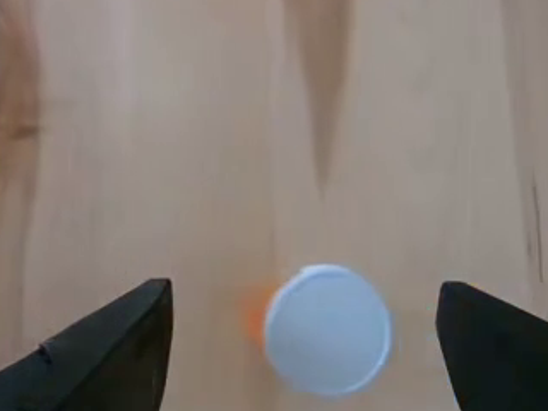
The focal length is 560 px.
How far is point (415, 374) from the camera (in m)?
0.178
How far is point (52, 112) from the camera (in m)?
0.171
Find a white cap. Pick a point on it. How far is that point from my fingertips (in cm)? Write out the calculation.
Where the fingertips would meet: at (317, 308), depth ≈ 11.0 cm
White cap: at (326, 329), depth ≈ 11.5 cm
Forward = object depth − fingertip depth = 11.5 − 11.0 = 0.5 cm
Right of the fingertips ≈ 0.2 cm
Down from the fingertips ≈ 0.5 cm
Straight-line distance = √(forward² + right² + down²) = √(0.5² + 0.2² + 0.5²) = 0.7 cm
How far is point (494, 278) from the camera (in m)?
0.187
